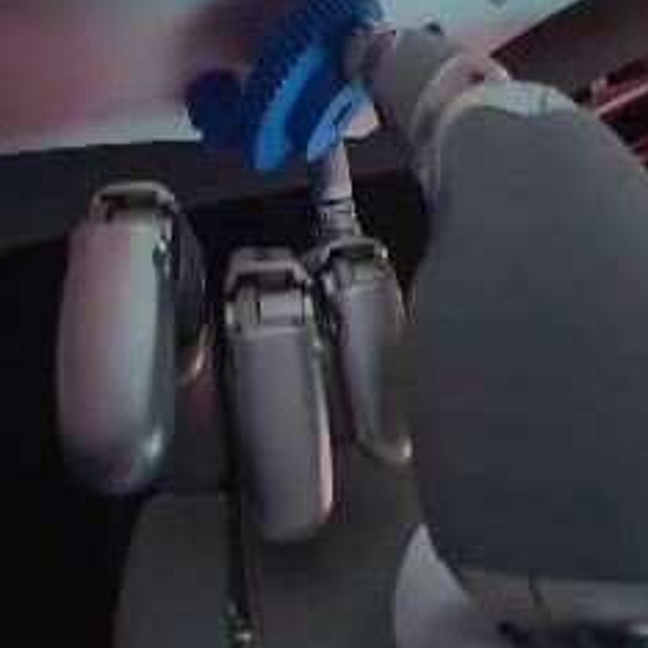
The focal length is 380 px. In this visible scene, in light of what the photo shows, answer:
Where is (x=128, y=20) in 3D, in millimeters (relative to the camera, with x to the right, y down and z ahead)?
(-59, -61, 84)

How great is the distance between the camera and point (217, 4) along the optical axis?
3.64 inches

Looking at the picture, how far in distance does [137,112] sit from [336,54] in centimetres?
8.2

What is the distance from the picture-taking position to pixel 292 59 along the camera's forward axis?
0.098 metres

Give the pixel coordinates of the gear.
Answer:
[308,78]

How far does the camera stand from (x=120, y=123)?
0.433 ft

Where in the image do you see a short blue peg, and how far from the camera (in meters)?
(217, 112), 0.127 meters

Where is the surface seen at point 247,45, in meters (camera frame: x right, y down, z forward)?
(-0.031, -0.076, 0.118)

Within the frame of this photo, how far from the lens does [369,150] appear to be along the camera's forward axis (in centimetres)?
33.6

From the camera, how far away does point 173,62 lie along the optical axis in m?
0.111

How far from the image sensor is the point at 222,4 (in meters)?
0.093

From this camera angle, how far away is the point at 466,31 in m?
0.155

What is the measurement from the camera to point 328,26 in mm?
93
